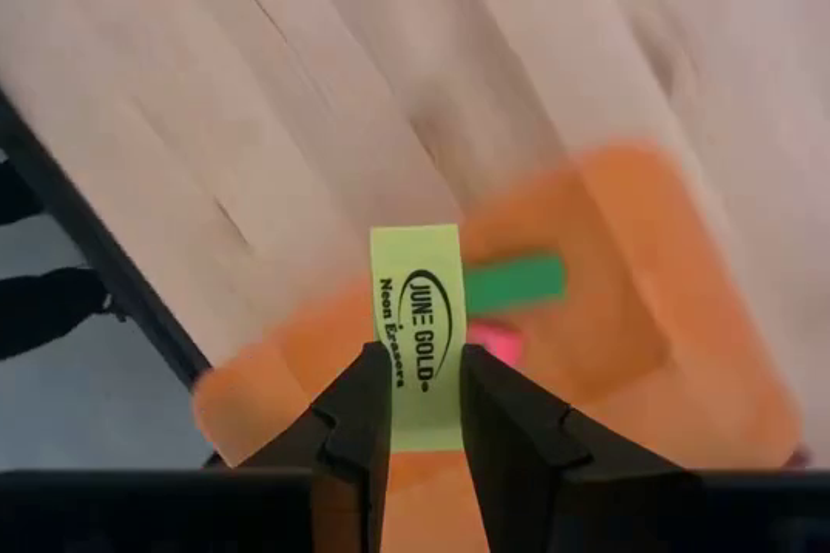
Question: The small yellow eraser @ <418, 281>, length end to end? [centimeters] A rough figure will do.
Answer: 5 cm.

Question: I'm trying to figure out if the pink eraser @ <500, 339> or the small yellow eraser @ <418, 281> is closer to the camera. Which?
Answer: The small yellow eraser.

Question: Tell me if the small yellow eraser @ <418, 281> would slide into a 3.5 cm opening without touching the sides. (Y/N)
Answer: Y.

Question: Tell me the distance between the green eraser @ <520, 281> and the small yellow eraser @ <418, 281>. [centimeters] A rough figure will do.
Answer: 12 cm.

